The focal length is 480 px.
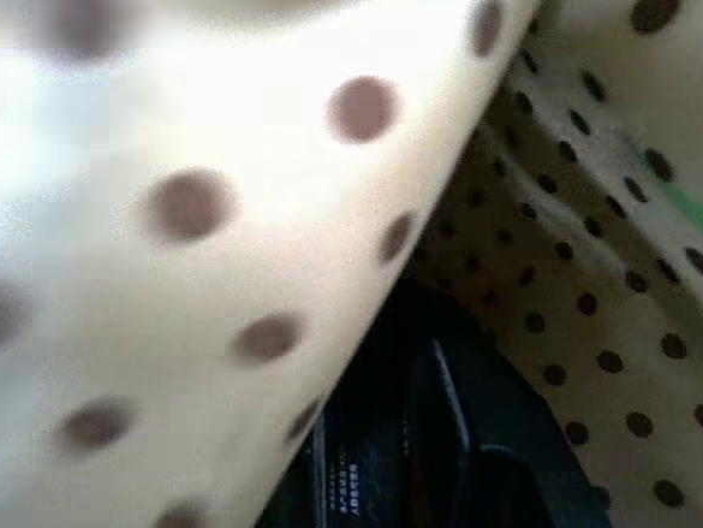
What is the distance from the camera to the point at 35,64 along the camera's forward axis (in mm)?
34

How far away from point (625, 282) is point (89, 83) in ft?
0.268

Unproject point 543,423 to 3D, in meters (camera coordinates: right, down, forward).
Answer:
(0.025, 0.020, 0.062)

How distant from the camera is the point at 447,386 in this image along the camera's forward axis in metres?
0.062

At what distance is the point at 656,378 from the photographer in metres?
0.077

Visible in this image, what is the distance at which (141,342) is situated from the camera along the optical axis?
0.131ft

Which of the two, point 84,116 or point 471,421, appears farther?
point 471,421

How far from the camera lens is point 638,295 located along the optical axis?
79 millimetres

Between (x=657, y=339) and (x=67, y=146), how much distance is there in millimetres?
85

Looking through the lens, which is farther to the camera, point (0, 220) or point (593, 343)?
point (593, 343)

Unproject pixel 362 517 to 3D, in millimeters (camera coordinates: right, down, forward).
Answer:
(1, 36, 67)

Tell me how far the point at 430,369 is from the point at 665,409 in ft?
0.132

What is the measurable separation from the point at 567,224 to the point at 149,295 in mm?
73

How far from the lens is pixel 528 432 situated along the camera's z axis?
6.0 centimetres

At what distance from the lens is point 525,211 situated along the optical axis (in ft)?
0.296

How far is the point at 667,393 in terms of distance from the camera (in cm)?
7.6

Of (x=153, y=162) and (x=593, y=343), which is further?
(x=593, y=343)

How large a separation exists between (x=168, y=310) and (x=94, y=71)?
0.020 metres

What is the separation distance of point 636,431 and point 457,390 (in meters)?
0.038

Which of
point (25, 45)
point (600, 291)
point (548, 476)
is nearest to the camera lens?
point (25, 45)

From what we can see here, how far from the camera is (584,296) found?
85mm

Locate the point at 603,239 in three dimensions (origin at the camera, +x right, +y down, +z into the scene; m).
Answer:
(0.042, -0.004, 0.080)

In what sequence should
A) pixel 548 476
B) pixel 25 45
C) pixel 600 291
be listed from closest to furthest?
pixel 25 45
pixel 548 476
pixel 600 291
